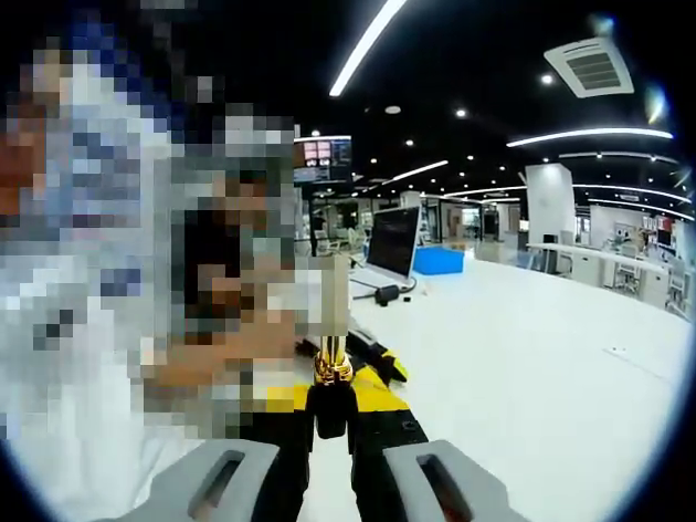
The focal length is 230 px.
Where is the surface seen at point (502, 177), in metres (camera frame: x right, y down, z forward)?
(4.094, -2.252, 4.919)

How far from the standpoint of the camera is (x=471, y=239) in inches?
201.08

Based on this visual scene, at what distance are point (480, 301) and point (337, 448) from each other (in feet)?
1.784

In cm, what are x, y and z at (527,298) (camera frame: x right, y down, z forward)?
(54.5, 10.2, 54.5)

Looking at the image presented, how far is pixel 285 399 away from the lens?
8.2 centimetres

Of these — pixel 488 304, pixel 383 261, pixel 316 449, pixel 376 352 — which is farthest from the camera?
pixel 383 261

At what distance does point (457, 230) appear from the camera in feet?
17.033

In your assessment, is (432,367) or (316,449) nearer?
(316,449)

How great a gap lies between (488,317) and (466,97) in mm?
3478

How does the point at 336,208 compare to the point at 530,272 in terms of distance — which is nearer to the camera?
the point at 530,272

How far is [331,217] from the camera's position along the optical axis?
5035 millimetres

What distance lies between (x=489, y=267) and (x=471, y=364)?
34.58 inches

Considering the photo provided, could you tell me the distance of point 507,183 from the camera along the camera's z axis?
4908 mm

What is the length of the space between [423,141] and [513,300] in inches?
171.27

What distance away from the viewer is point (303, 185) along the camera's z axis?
1.521 metres

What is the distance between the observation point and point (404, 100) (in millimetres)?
2738

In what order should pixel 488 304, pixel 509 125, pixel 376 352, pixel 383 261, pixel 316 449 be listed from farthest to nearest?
pixel 509 125
pixel 383 261
pixel 488 304
pixel 376 352
pixel 316 449

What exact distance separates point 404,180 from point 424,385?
18.574 ft

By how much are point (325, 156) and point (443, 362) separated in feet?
4.865

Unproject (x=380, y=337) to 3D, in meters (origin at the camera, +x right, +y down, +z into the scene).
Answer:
(0.062, 0.142, 0.415)

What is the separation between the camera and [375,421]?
0.221 ft

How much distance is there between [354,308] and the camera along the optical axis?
58.3cm

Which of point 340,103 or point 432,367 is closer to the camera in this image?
point 432,367
